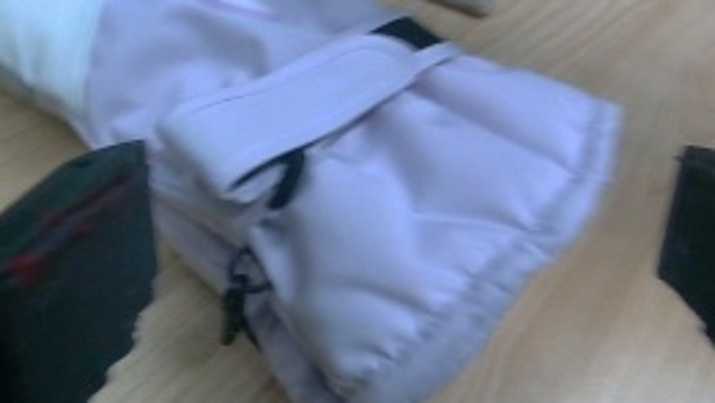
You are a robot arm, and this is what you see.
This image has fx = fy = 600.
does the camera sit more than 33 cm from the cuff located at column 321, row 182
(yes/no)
No.

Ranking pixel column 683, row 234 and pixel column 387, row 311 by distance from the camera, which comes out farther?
Pixel column 387, row 311 lies farther out.

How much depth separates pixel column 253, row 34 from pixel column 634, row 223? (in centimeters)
Roughly 8.0 cm farther from the camera.

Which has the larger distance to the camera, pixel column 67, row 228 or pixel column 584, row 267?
That would be pixel column 584, row 267.

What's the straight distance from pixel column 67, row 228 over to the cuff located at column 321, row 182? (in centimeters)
Around 7.1 cm, point to point.

